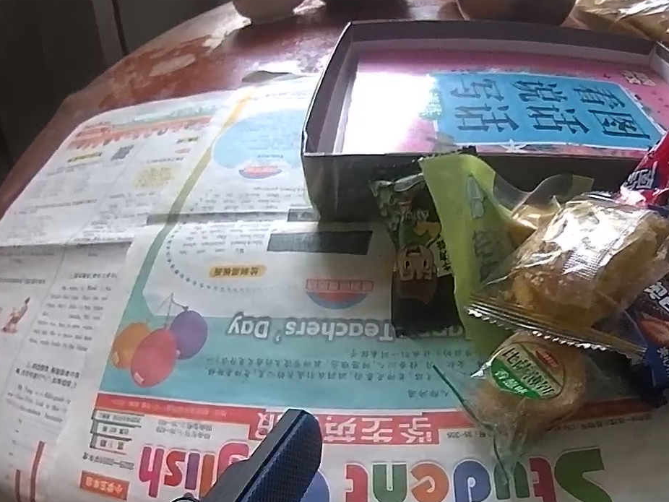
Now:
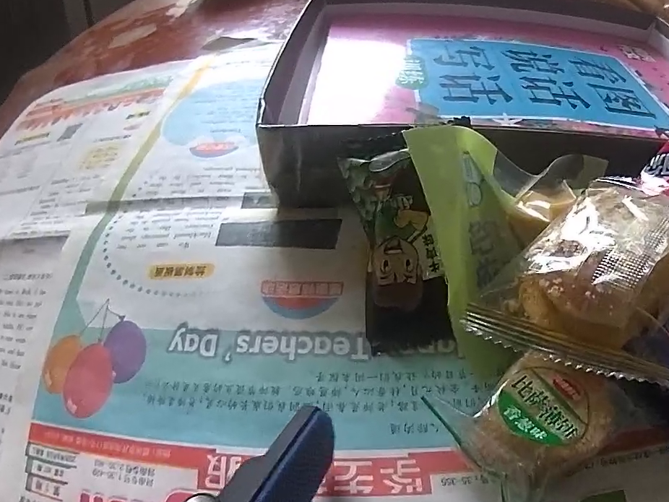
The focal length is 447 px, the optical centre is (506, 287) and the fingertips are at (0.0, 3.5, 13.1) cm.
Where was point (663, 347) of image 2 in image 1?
[627, 327]
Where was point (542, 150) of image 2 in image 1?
[537, 172]
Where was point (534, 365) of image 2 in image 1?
[521, 340]
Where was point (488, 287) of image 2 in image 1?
[486, 280]
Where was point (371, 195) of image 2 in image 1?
[396, 210]
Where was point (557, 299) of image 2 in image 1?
[538, 287]
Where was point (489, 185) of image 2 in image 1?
[490, 202]
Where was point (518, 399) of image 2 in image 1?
[507, 365]
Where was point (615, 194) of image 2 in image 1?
[589, 205]
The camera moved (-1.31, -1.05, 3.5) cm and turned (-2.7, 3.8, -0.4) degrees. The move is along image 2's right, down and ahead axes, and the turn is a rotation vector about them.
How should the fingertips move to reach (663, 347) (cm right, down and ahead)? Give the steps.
In image 1: (627, 327)
Lens distortion: small
Corrected for the turn = (627, 327) rotated by (2.7, -3.8, 0.4) degrees = (595, 306)
Shift in x = 595 - 663 = -68 px
Pixels from centre = 595 - 506 = 89 px
Depth = (focal length × move right - pixels from centre × move ahead) / shift = (447 × (-1.31) - 89 × 3.5) / (-68) = (-585.57 - 311.5) / (-68) = -897.07 / (-68) = 13.2 cm
Right of the camera ≈ 4.9 cm
Down from the camera ≈ 1.9 cm
Offset = (right, down, depth) - fingertips = (4.9, 1.9, 13.2) - (0.0, 3.5, 13.1) = (4.9, -1.6, 0.1) cm
Is that point where the fingertips would close? maybe
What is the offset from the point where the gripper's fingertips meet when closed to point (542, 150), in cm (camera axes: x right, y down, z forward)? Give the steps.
In image 1: (537, 172)
Lens distortion: small
Corrected for the turn = (537, 172) rotated by (2.7, -3.8, 0.4) degrees = (508, 150)
Shift in x = 508 - 542 = -34 px
Pixels from centre = 508 - 506 = 2 px
Depth = (focal length × move right - pixels from centre × move ahead) / shift = (447 × (-1.31) - 2 × 3.5) / (-34) = (-585.57 - 7) / (-34) = -592.57 / (-34) = 17.4 cm
Right of the camera ≈ 1.5 cm
Down from the camera ≈ -5.5 cm
Offset = (right, down, depth) - fingertips = (1.5, -5.5, 17.4) - (0.0, 3.5, 13.1) = (1.5, -9.0, 4.3) cm
Is that point where the fingertips would close? no
